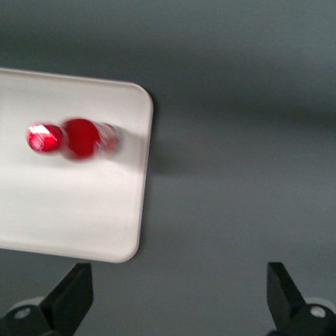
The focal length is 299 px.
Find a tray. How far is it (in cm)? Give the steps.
Pixel: (37, 205)
Endpoints: (30, 251), (51, 74)
Span in pixels = √((51 − 30)² + (251 − 74)²) = 178 px
True span ≈ 27.1 cm
Distance from the camera = focal length × true span ÷ span in pixels = 299 × 27.1 ÷ 178 = 45.5 cm
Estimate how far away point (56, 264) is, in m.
0.457
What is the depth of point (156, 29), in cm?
43.5
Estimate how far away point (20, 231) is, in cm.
45.2
